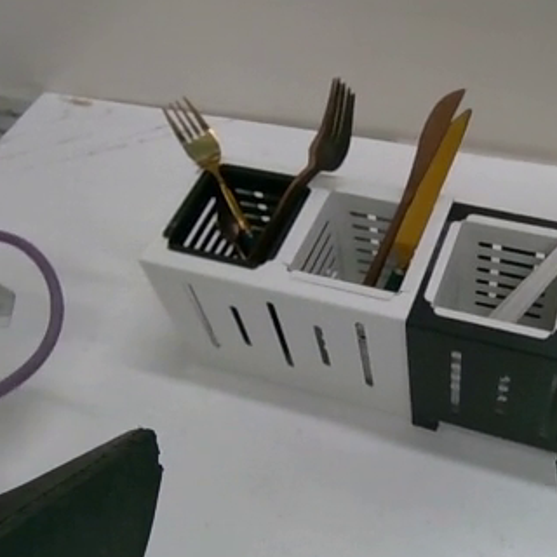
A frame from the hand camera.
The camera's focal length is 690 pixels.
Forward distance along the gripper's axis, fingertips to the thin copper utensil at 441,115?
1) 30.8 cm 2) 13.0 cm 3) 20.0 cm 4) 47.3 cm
1
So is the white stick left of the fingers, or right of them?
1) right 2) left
1
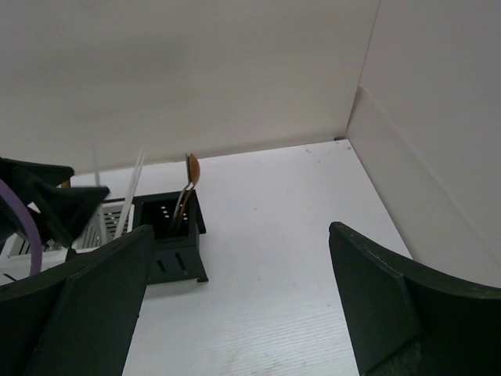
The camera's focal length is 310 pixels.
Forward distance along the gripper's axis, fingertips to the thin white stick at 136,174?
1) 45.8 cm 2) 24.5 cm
2
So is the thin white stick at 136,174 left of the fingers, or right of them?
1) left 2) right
1
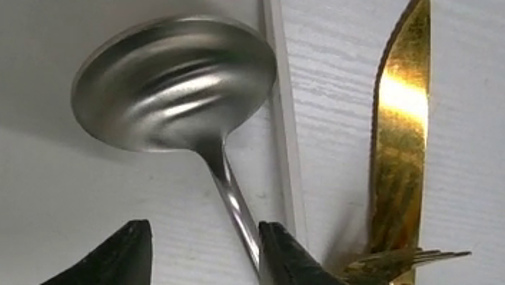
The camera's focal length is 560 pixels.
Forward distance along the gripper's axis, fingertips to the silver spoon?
1.8 cm
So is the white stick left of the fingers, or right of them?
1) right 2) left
1
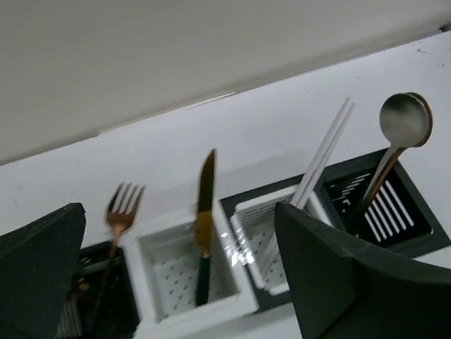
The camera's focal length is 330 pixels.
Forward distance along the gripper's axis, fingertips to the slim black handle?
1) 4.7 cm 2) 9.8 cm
1
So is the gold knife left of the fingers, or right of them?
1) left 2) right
2
